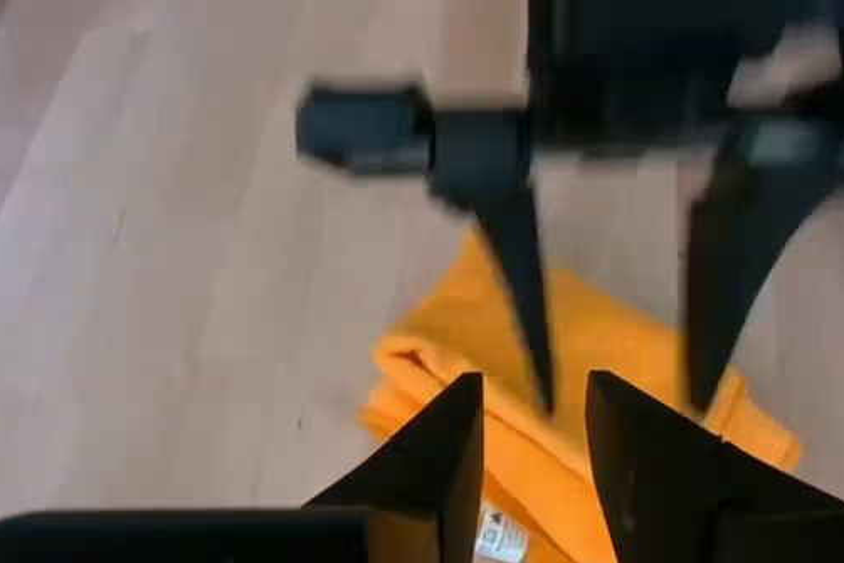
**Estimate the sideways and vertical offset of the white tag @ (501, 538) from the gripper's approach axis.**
left: 1 millimetre / down: 117 millimetres

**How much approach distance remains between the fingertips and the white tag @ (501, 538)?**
89 millimetres

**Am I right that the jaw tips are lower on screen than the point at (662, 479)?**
no

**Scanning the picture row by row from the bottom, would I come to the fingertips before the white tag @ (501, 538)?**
no

